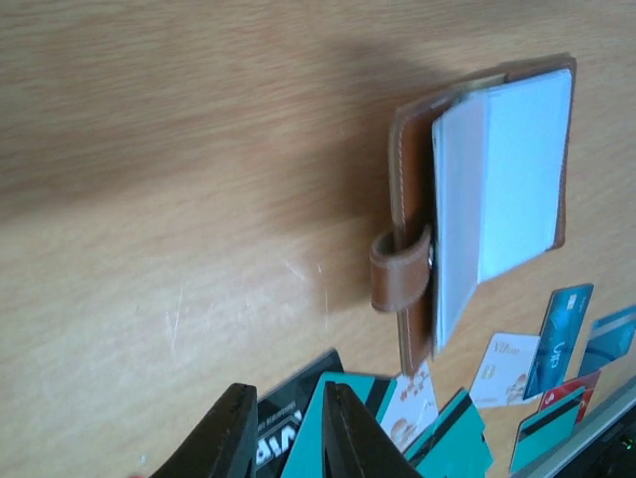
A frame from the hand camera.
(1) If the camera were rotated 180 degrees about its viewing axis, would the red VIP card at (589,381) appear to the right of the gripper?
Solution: no
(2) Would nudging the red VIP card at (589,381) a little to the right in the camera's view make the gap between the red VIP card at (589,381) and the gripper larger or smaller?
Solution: larger
